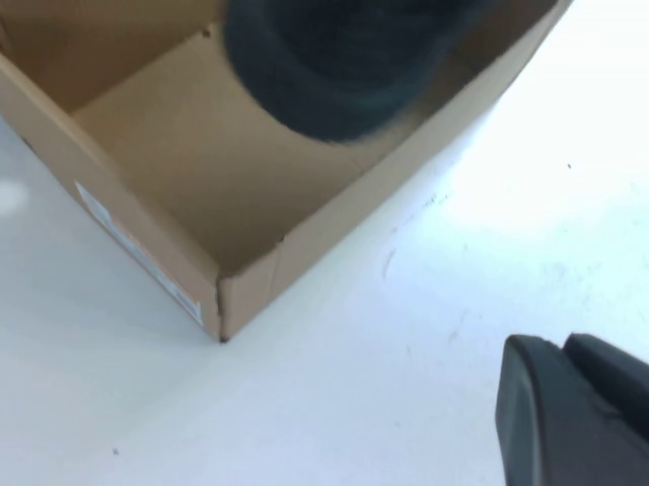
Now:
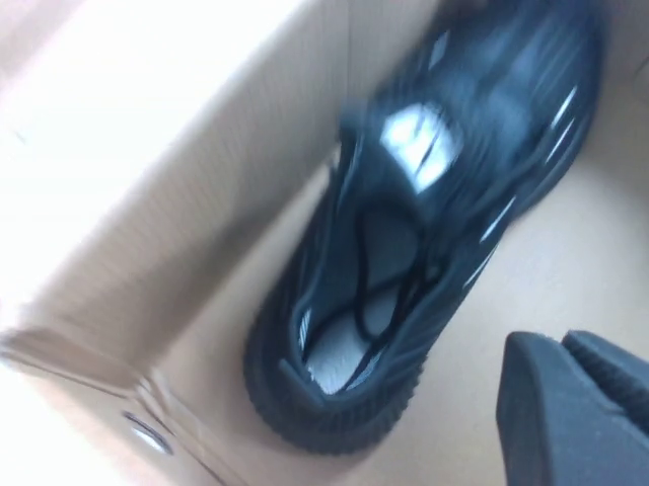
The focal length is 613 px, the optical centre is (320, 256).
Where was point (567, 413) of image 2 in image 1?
on the gripper
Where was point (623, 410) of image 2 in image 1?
on the gripper
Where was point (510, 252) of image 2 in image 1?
[373, 149]
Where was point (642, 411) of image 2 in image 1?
on the gripper
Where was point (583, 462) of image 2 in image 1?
on the gripper
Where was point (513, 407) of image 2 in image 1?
on the gripper
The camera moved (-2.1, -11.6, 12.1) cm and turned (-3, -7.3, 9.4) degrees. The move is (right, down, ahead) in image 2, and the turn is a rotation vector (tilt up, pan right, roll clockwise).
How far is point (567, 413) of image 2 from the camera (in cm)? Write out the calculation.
Match in image 1: it moves with the camera, so can't triangulate
Depth by eye ≈ 8.2 cm
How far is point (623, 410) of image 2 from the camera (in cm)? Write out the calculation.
Match in image 1: it moves with the camera, so can't triangulate
Depth by eye ≈ 8.4 cm
